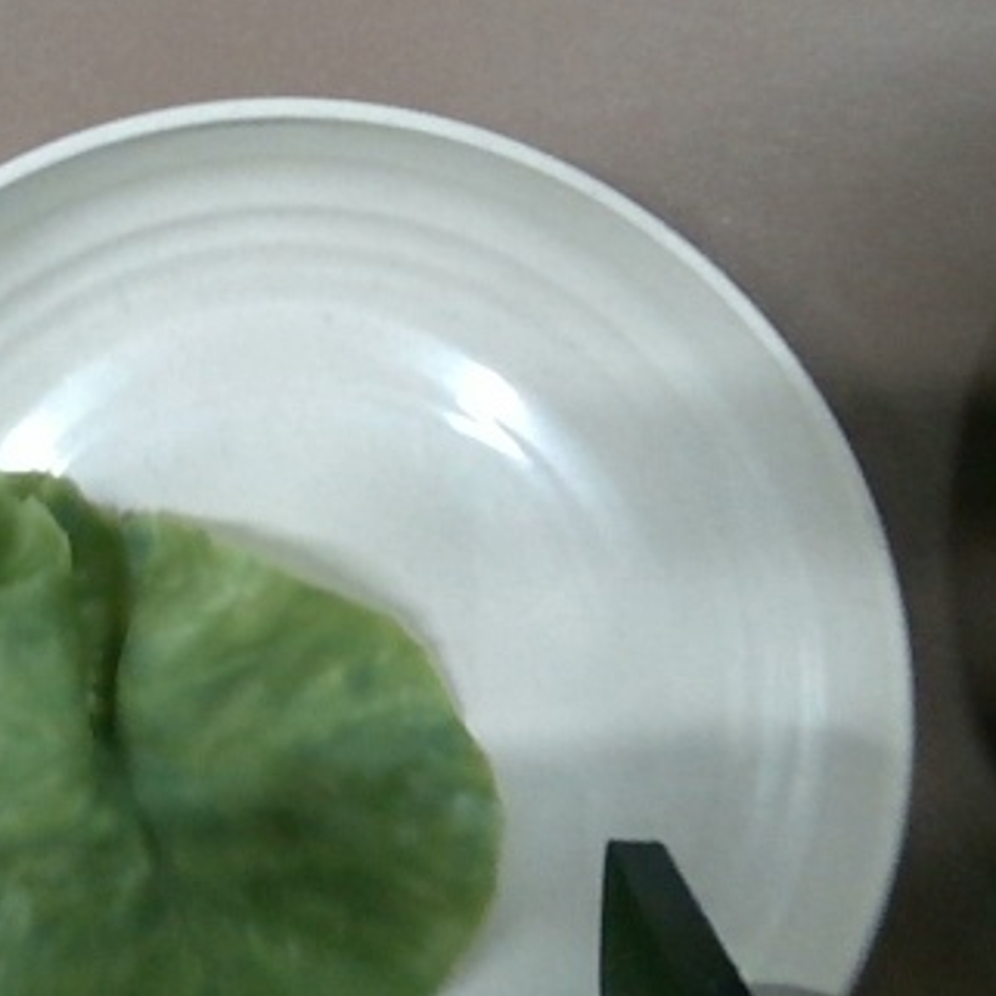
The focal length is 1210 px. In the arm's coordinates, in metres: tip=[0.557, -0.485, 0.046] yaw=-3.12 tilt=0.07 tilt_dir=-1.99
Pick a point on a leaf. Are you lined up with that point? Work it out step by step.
Leaf: at (147, 802)
Where the gripper would land: (257, 813)
Offset right in the image ≈ -0.018 m
Offset up in the image ≈ 0.002 m
Image right, in the arm's axes = (cos(yaw), sin(yaw)) = (cos(-3.12), sin(-3.12)) = (-1.000, -0.022)
Image up, in the arm's axes = (-sin(yaw), cos(yaw)) = (0.022, -1.000)
Move = offset right · image right + offset up · image up = -0.018 · (-1.000, -0.022) + 0.002 · (0.022, -1.000) = (0.018, -0.002) m
Goal = tip + move = (0.557, -0.485) + (0.018, -0.002) = (0.575, -0.487) m
Distance to move = √(0.018² + (-0.002)²) = 0.018 m
Lined up (within 0.02 m)? 0.018 < 0.02, so yes
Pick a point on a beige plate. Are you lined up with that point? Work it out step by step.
Beige plate: at (566, 460)
Where the gripper would land: (257, 813)
Offset right in the image ≈ 0.054 m
Offset up in the image ≈ 0.057 m
Image right, in the arm's axes = (cos(yaw), sin(yaw)) = (cos(-3.12), sin(-3.12)) = (-1.000, -0.022)
Image up, in the arm's axes = (-sin(yaw), cos(yaw)) = (0.022, -1.000)
Move = offset right · image right + offset up · image up = 0.054 · (-1.000, -0.022) + 0.057 · (0.022, -1.000) = (-0.053, -0.058) m
Goal = tip + move = (0.557, -0.485) + (-0.053, -0.058) = (0.504, -0.543) m
Distance to move = √((-0.053)² + (-0.058)²) = 0.079 m
Lined up (within 0.02 m)? 0.079 ≥ 0.02, so no
